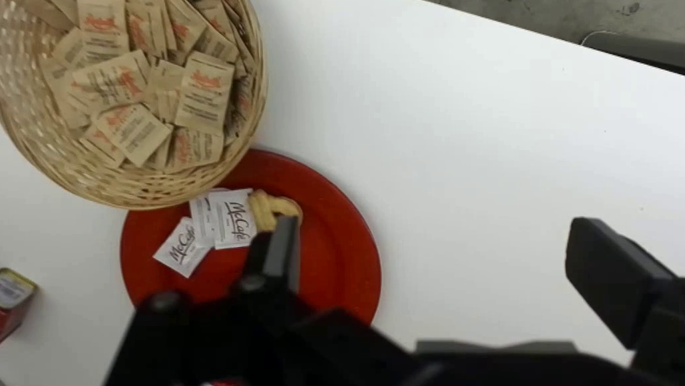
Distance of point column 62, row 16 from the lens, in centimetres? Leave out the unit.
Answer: 40.8
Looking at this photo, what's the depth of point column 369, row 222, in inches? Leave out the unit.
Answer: 19.3
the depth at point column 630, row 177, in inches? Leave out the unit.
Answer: 17.6
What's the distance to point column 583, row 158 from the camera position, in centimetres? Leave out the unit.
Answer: 44.5
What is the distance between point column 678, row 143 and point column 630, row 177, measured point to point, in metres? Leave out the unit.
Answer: 0.047
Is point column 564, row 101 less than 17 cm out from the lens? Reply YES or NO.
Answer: NO.
